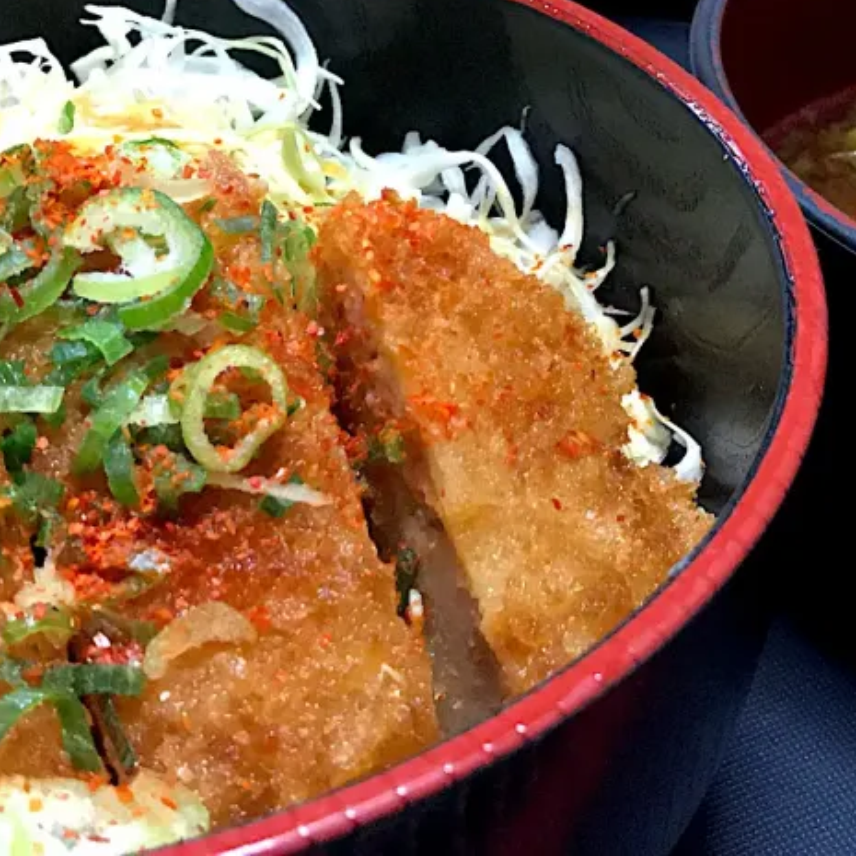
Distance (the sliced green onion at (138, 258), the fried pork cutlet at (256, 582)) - 0.042 m
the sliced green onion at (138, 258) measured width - 0.014 m
